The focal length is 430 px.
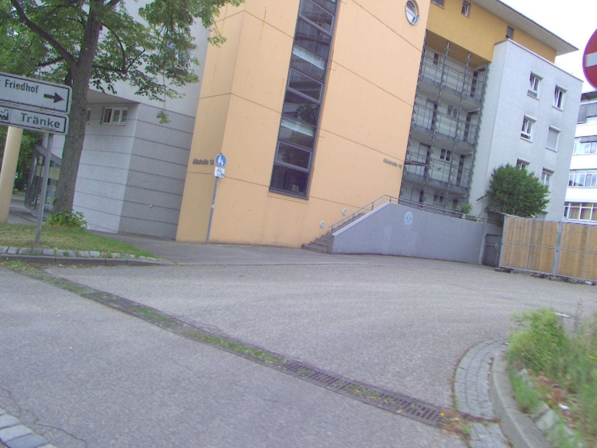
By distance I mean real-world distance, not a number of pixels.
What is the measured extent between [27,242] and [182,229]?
7.56m

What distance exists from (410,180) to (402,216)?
6800 millimetres

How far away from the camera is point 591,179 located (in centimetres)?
4254

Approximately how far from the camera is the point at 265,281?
336 inches

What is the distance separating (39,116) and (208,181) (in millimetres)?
7104

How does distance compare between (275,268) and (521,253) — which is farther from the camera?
(521,253)

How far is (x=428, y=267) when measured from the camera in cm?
1490

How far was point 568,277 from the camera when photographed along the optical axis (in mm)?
15041

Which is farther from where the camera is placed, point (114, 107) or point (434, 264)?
point (114, 107)

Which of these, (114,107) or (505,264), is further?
(114,107)

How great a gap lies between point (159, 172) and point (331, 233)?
7.26 metres

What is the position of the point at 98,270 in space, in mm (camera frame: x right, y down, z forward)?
(-3491, 786, 7865)

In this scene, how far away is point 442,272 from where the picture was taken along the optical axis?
13.8 meters

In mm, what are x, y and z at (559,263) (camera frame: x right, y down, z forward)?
(9800, 1431, 15204)

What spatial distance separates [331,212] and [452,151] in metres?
13.0

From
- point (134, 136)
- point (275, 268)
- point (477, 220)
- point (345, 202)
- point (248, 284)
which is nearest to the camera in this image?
point (248, 284)

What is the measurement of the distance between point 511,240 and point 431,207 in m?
8.30

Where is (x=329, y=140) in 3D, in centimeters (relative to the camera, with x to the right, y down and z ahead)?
(131, -332, 1765)

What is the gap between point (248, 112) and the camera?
49.4ft

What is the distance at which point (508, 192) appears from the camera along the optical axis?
23.1m

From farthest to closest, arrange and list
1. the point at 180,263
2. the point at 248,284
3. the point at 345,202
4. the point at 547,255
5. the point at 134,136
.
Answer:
the point at 345,202 > the point at 134,136 > the point at 547,255 > the point at 180,263 > the point at 248,284

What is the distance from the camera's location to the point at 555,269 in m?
15.3

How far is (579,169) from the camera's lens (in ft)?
144
